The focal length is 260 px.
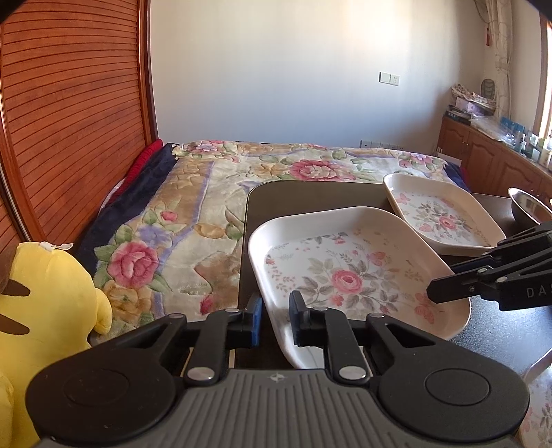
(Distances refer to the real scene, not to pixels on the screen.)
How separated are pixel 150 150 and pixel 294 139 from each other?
1.24 metres

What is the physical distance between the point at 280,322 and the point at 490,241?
10.00 inches

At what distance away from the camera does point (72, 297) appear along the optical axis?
281 millimetres

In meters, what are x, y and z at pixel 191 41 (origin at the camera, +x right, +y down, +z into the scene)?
(-0.607, -1.385, 1.320)

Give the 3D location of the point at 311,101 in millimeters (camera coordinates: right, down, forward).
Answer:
(236, -1003, 1655)

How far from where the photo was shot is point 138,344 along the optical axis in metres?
0.07

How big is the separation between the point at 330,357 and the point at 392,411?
0.083ft

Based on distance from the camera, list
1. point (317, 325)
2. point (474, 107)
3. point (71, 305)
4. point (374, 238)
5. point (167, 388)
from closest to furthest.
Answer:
1. point (167, 388)
2. point (317, 325)
3. point (374, 238)
4. point (71, 305)
5. point (474, 107)

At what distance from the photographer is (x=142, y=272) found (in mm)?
461

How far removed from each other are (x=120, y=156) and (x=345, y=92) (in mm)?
1579

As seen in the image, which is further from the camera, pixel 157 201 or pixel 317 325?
pixel 157 201

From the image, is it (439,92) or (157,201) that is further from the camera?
(439,92)

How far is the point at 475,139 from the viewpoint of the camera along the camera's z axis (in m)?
1.33

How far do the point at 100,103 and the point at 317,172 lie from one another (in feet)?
2.63

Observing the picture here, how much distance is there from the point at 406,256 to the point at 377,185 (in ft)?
0.48

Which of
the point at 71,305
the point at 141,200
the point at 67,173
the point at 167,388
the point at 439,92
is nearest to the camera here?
the point at 167,388

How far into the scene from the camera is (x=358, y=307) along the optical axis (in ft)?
0.53

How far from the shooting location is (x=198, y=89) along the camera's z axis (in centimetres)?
155.6

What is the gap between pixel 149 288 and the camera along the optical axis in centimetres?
44.4

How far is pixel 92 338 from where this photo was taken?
341 mm

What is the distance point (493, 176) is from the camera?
1.20 meters

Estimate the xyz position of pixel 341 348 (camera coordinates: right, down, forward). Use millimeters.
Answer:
(18, 32, 70)

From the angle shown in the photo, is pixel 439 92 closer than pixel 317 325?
No
